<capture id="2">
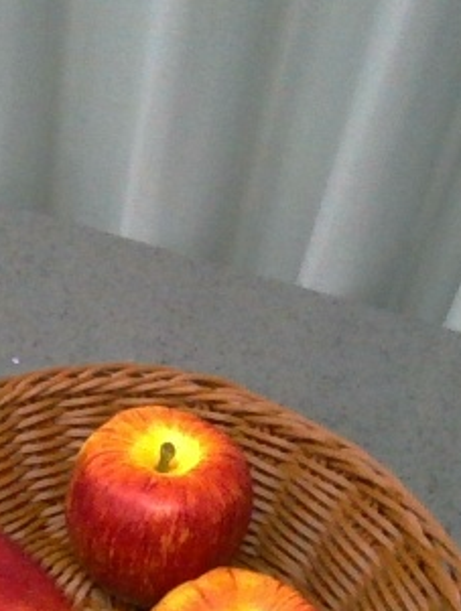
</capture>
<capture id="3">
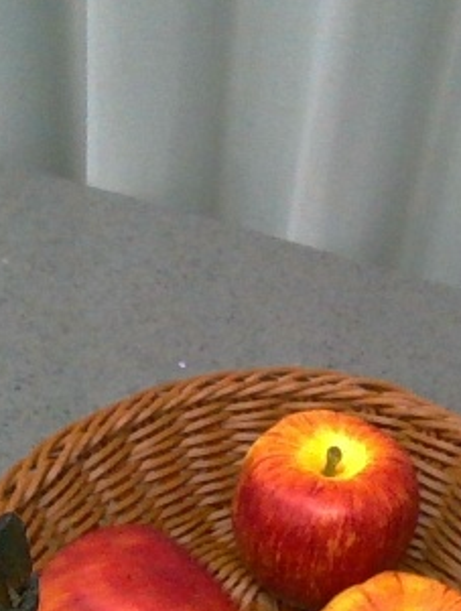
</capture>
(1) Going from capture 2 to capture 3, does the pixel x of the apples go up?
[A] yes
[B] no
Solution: A
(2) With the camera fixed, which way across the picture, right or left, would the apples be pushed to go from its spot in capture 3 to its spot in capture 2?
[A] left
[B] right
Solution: A
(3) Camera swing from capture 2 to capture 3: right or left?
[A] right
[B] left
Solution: B
